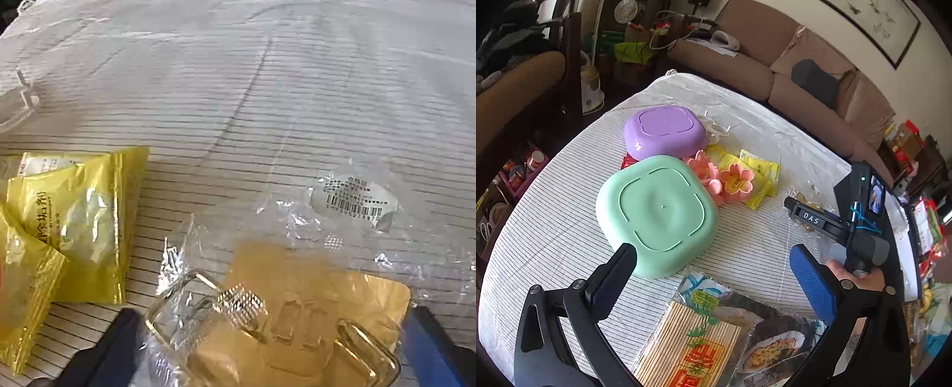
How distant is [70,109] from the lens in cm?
21.6

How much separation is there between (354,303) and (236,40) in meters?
0.188

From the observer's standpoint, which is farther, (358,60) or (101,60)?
(101,60)

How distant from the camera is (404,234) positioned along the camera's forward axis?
0.135m

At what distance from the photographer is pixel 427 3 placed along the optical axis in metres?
0.229

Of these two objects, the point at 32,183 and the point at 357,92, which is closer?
the point at 32,183

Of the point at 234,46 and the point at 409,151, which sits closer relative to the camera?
the point at 409,151

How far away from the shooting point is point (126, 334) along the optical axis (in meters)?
0.095

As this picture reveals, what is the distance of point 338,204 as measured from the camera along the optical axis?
14.7 cm

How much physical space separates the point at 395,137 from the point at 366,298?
3.59 inches

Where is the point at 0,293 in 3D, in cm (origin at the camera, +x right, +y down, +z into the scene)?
(-10.1, 4.0, 12.9)

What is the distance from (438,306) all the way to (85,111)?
0.214 m

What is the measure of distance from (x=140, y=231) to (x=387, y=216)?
0.103 metres

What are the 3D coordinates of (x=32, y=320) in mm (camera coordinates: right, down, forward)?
(-83, 49, 125)

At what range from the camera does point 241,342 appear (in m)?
0.099

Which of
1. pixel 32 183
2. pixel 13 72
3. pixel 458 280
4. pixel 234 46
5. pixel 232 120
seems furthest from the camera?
pixel 13 72

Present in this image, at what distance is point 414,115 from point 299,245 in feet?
0.310

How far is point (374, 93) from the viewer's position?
184 millimetres

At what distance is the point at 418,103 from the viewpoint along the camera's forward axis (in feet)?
0.579

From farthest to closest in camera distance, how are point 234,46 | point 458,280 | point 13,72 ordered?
point 13,72 → point 234,46 → point 458,280

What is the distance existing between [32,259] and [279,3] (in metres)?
0.233

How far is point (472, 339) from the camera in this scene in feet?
0.343

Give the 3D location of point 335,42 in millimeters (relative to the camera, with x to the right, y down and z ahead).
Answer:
(59, -96, 215)
